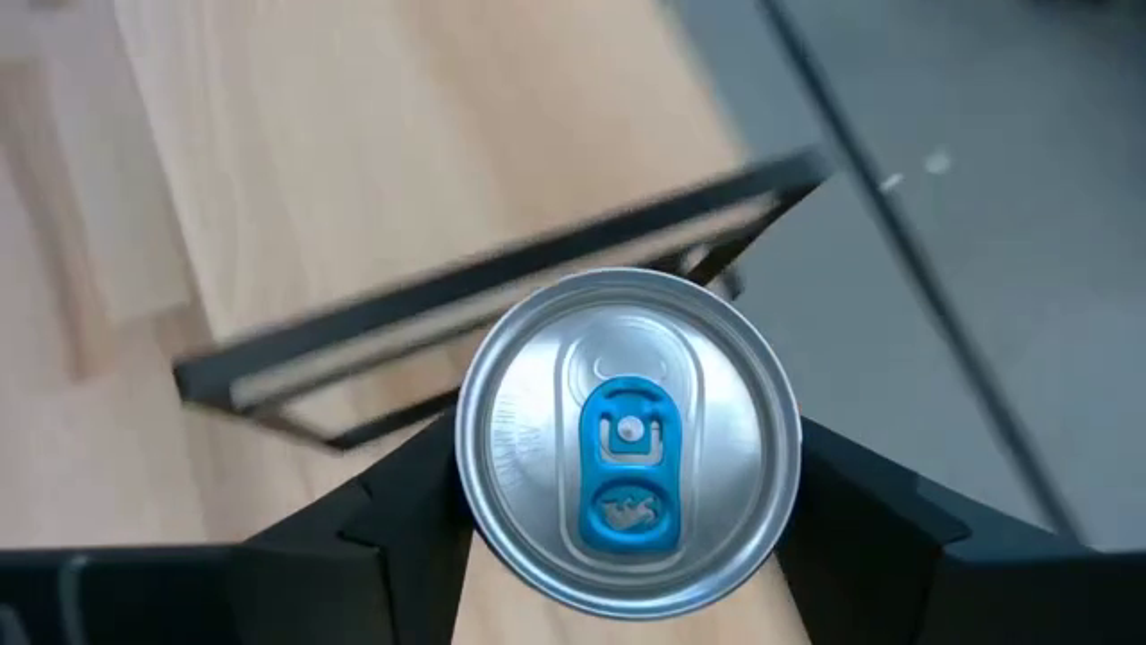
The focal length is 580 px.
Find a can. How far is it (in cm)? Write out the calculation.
Pixel: (627, 429)
Opposite edges: (457, 444), (799, 444)
Apparent span = 799 - 457 = 342 px
True span ~ 5.0 cm
Distance from the camera = focal length * true span / apparent span = 580 * 5.0 / 342 = 8.5 cm
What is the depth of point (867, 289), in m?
1.365
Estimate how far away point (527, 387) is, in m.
0.089
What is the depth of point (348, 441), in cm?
31.0
